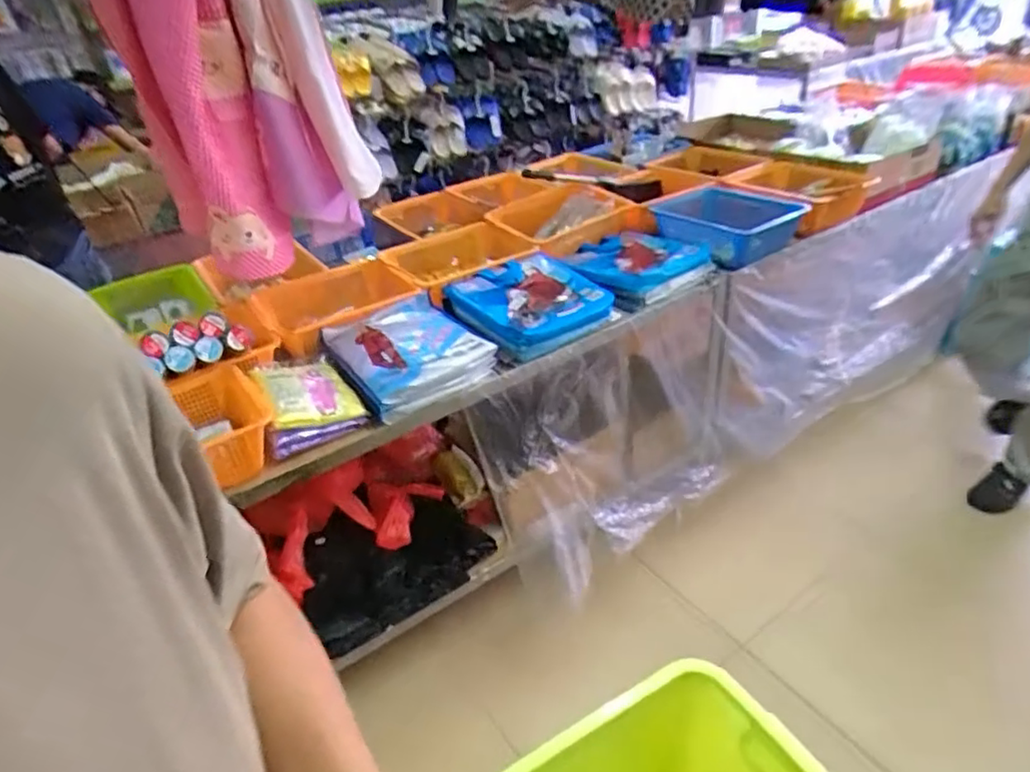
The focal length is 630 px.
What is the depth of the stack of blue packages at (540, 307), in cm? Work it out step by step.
Edge pixels: (444, 287), (613, 311)
True span: about 43.2 cm
Span in pixels = sqrt((613 - 444)^2 + (311 - 287)^2) = 171 px
Depth = focal length * true span / span in pixels = 630 * 43.2 / 171 = 159.2 cm
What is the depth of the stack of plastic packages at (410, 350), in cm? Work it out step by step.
Edge pixels: (363, 400), (494, 343)
True span: about 32.7 cm
Span in pixels = sqrt((494 - 363)^2 + (400 - 343)^2) = 143 px
Depth = focal length * true span / span in pixels = 630 * 32.7 / 143 = 144.1 cm
